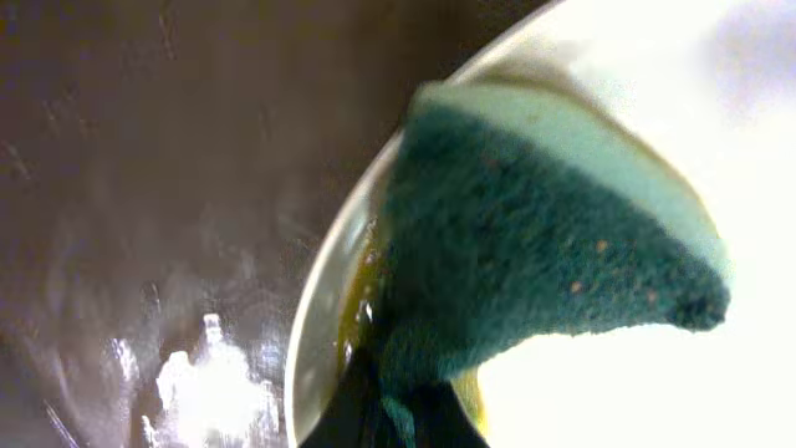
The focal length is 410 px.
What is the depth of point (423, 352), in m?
0.080
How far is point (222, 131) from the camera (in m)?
0.085
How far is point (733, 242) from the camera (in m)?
0.093
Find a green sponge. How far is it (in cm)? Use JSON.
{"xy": [554, 238], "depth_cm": 8.2}
